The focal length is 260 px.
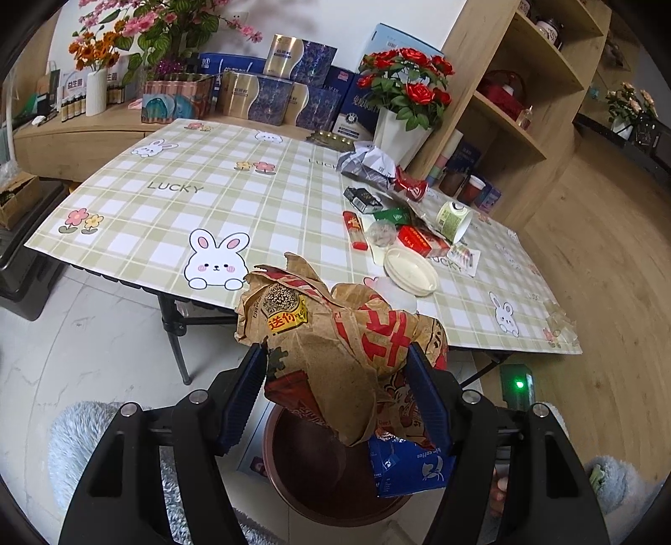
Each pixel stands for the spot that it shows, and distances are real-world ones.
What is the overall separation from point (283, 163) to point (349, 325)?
0.470 m

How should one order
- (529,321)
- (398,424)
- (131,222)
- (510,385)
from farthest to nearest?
(529,321) → (131,222) → (510,385) → (398,424)

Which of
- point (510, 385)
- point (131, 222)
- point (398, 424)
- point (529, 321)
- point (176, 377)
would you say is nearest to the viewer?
point (398, 424)

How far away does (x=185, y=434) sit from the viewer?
0.052m

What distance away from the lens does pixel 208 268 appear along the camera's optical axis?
25.5 cm

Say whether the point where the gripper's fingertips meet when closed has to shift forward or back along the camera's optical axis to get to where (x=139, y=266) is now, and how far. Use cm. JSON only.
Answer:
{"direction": "forward", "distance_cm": 8.9}

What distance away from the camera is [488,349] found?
327mm

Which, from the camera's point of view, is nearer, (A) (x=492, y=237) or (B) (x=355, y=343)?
(B) (x=355, y=343)

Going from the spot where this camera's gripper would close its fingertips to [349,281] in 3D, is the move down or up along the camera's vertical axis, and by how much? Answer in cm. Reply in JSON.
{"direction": "up", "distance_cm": 3.1}

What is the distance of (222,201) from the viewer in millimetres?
337

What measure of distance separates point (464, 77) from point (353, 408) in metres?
0.887

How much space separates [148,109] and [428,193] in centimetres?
89.3

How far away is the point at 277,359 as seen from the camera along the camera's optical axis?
105 mm

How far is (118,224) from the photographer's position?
0.239 meters

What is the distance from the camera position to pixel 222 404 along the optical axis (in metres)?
0.069

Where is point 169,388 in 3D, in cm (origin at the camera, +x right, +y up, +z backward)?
(-44.0, -29.3, -54.2)

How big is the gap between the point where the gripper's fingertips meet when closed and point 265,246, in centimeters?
20.8

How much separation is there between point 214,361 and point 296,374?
0.664 meters

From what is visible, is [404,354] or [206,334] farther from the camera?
[206,334]

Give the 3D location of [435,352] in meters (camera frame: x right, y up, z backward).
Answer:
(0.050, -0.037, -0.117)

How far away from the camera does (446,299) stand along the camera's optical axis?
36.6cm

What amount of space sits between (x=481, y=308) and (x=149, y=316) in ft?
2.832

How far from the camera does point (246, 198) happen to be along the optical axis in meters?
0.361

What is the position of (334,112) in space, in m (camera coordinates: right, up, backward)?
(0.002, 0.590, -0.782)

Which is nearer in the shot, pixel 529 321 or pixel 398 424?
pixel 398 424

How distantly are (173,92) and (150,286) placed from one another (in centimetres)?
67.0

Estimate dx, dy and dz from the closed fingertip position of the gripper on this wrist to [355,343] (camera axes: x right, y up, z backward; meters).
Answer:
(0.009, 0.008, 0.027)
